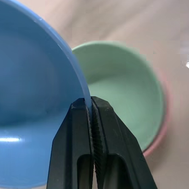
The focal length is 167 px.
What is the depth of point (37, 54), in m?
0.109
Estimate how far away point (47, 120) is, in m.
0.138
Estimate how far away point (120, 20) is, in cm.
26.3
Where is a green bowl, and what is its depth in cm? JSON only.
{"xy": [123, 88], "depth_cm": 22.3}
